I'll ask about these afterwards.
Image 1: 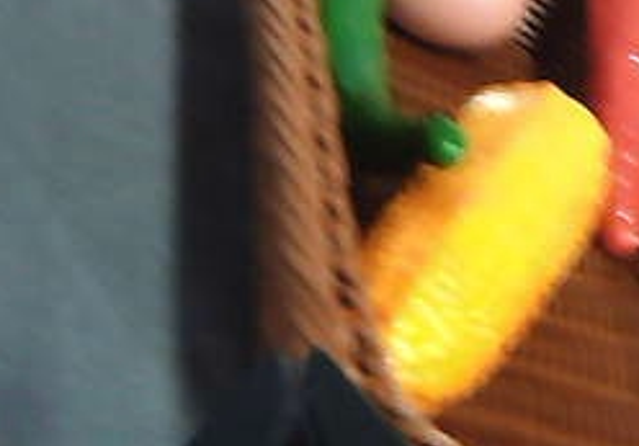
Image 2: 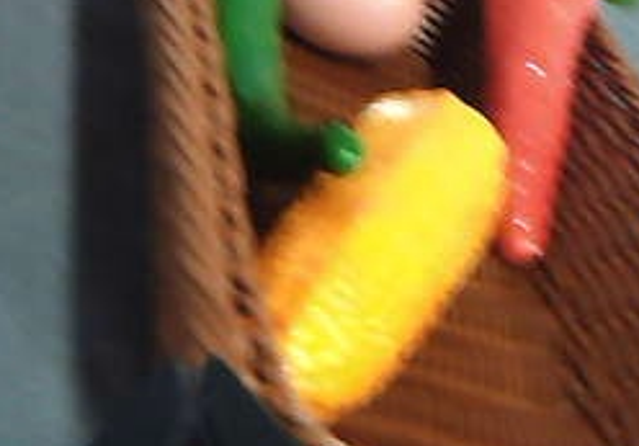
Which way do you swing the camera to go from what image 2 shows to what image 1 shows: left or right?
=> left
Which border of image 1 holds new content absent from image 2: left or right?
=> left
